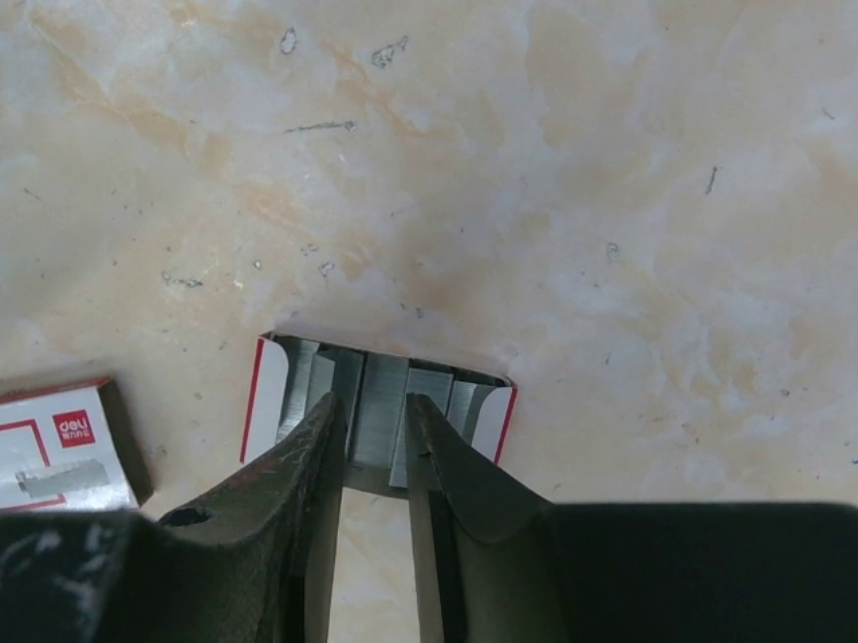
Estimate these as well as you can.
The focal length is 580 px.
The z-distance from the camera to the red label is 16.0 centimeters.
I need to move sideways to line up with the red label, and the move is 8.4 centimeters to the left.
